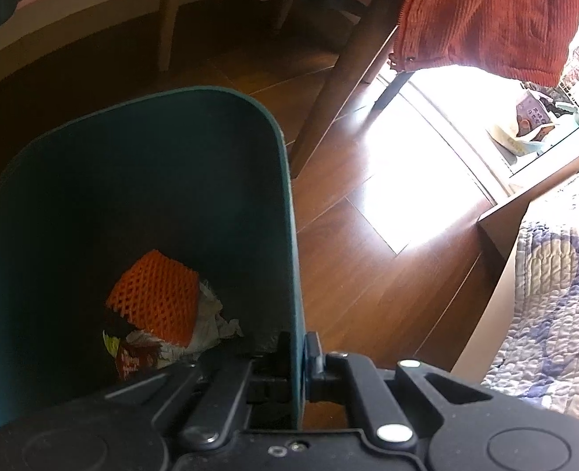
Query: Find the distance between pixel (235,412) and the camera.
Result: about 62 millimetres
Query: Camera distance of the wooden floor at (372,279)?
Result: about 497 millimetres
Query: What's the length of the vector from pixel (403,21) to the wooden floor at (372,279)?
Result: about 375 millimetres
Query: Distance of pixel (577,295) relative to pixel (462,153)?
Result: about 600 millimetres
